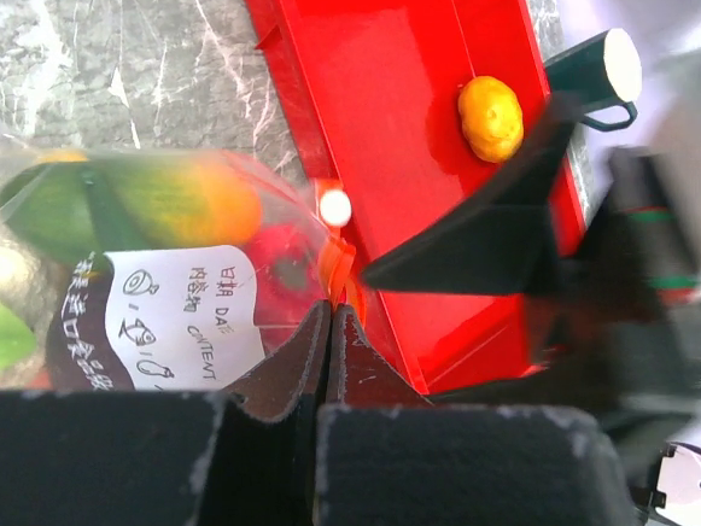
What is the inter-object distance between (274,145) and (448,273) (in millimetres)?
237

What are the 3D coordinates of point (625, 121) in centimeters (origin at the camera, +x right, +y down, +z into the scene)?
(33.8, -17.4, 57.0)

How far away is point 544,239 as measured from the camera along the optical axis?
19.7cm

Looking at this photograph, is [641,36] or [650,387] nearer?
[650,387]

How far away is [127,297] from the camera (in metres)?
0.196

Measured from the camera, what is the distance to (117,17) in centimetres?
33.7

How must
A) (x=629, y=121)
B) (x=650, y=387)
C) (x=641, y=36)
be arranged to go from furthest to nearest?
1. (x=641, y=36)
2. (x=629, y=121)
3. (x=650, y=387)

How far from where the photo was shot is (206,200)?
0.233 meters

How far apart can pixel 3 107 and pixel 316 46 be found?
9.76 inches

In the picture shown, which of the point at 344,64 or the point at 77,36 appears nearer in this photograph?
the point at 77,36

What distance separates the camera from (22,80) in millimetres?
304

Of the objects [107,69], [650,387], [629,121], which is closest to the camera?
[650,387]

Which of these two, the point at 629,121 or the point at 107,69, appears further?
the point at 629,121

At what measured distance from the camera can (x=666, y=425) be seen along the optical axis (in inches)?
4.04

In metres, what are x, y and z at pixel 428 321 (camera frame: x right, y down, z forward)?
(0.080, 0.060, 0.482)

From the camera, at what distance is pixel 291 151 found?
1.343 feet

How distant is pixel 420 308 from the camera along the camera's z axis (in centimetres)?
47.7

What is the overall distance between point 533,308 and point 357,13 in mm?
362

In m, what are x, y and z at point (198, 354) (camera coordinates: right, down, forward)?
(-0.059, 0.036, 0.185)

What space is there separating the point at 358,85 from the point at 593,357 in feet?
1.270

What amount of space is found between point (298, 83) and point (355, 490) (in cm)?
34.4

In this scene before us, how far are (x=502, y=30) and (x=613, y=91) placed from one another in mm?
139

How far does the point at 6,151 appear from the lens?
0.297m
